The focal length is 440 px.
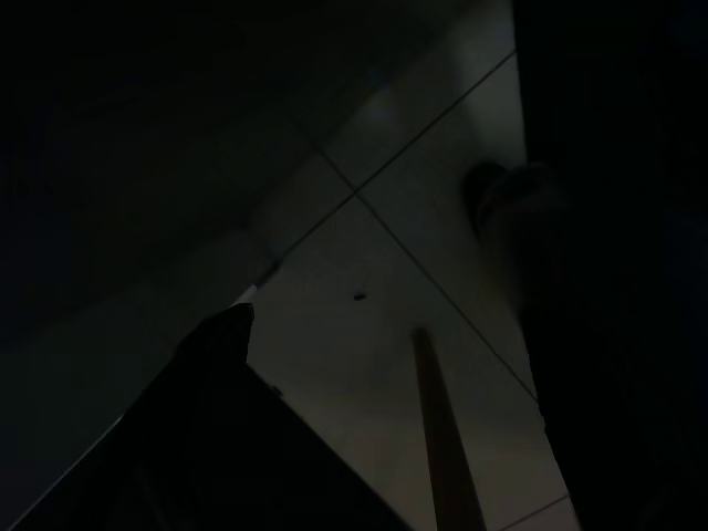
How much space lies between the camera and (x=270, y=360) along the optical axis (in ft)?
2.212

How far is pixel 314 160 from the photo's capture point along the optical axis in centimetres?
58.2

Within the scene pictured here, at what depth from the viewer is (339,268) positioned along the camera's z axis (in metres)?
0.629

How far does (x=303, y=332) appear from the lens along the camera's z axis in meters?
0.659

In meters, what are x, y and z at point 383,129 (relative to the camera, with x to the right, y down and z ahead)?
(0.037, -0.173, 0.562)

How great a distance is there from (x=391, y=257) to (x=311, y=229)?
117mm

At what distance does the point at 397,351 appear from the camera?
0.655m

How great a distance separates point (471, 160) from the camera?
1.853 ft

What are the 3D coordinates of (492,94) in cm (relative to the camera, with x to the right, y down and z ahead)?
(16.7, -20.8, 53.2)

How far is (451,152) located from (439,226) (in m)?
0.098

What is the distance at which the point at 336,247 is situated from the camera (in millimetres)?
621

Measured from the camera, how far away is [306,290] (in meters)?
0.642

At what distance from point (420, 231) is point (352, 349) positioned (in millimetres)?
202

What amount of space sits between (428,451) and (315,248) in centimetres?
31.7

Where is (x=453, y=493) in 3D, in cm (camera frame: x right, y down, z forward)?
(7.7, 17.9, 34.5)

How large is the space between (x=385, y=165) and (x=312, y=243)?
14.8 cm

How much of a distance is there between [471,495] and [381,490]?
0.421 m

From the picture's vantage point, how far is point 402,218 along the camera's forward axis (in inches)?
23.63
